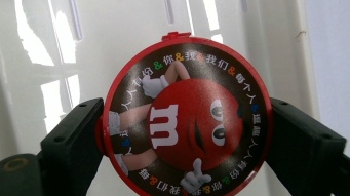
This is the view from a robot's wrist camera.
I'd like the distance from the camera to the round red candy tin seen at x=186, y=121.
roughly 77 mm

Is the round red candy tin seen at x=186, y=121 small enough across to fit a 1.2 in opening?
no

